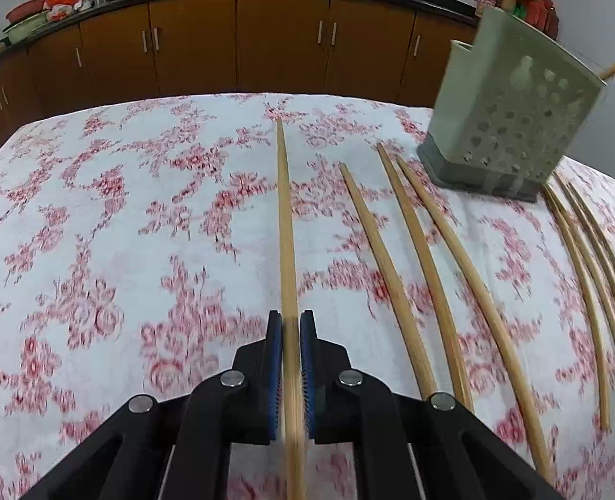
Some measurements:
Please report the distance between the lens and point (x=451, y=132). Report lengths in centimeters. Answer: 18.3 centimeters
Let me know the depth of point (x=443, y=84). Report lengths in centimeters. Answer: 18.2 centimeters
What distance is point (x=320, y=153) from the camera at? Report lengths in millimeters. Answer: 214 millimeters
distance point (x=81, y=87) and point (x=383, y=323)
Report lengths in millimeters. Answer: 1628 millimeters
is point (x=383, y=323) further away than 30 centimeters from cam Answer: No
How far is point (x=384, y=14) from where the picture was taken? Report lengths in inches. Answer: 36.1 inches
